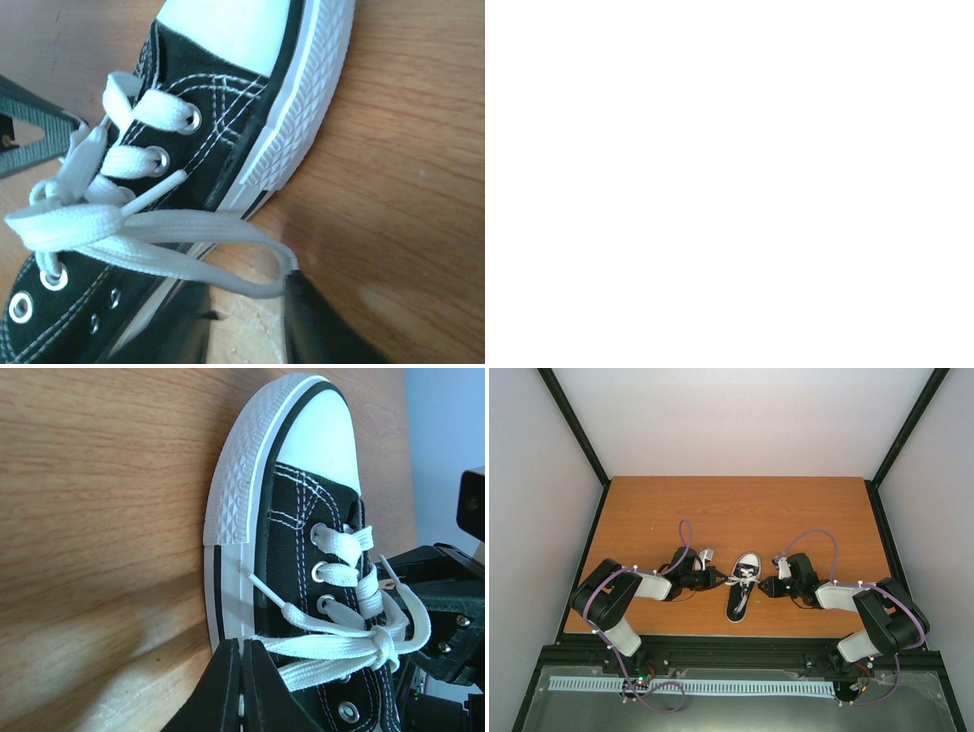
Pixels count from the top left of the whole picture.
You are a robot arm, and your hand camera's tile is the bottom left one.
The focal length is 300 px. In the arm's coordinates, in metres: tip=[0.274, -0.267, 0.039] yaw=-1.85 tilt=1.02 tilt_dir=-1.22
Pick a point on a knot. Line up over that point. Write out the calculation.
Knot: at (383, 639)
Where the gripper would land: (181, 646)
Error right in the image ≈ 0.048 m
Error up in the image ≈ 0.001 m
Image right, in the arm's axes = (cos(yaw), sin(yaw)) = (cos(-1.85), sin(-1.85)) = (-0.276, -0.961)
Image up, in the arm's axes = (-sin(yaw), cos(yaw)) = (0.961, -0.276)
Move = error right × image right + error up × image up = 0.048 × (-0.276, -0.961) + 0.001 × (0.961, -0.276) = (-0.012, -0.046) m
New position = tip + move = (0.274, -0.267) + (-0.012, -0.046) = (0.262, -0.313) m
Distance to move = √((-0.012)² + (-0.046)²) = 0.048 m
Lined up to begin with (within 0.02 m)? 0.048 ≥ 0.02, so no
